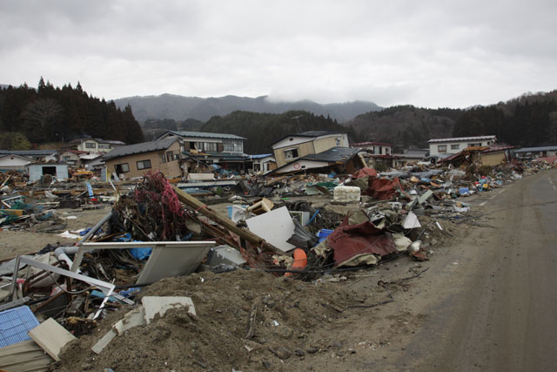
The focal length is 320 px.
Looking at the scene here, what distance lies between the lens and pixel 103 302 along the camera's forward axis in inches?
160

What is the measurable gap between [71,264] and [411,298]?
5092mm

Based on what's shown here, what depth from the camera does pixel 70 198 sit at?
1831cm

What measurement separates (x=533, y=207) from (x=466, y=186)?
26.6 feet

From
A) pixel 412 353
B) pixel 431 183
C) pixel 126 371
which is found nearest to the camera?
pixel 126 371

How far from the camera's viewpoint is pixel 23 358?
9.58ft

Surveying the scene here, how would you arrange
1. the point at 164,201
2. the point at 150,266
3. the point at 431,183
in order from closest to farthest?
the point at 150,266, the point at 164,201, the point at 431,183

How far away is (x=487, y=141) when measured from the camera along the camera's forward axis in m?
50.3

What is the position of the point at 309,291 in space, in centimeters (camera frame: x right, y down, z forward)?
(45, 152, 468)

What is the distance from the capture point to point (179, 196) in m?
6.59

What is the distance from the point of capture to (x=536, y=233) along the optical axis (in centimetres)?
765

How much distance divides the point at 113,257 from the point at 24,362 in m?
2.85

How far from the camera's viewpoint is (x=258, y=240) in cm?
672

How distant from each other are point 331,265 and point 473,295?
8.13ft

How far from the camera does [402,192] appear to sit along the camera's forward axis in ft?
47.2

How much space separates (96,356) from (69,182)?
28936mm

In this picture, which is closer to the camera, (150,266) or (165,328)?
(165,328)

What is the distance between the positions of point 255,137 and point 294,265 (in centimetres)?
6730

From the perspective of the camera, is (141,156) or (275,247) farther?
(141,156)

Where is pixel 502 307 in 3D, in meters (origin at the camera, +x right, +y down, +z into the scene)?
(2.84, 1.53, 4.10)

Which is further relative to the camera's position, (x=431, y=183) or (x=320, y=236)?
(x=431, y=183)

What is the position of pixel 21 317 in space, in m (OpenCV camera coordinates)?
(-2.69, 1.37, 3.38)

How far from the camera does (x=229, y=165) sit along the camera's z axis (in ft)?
144
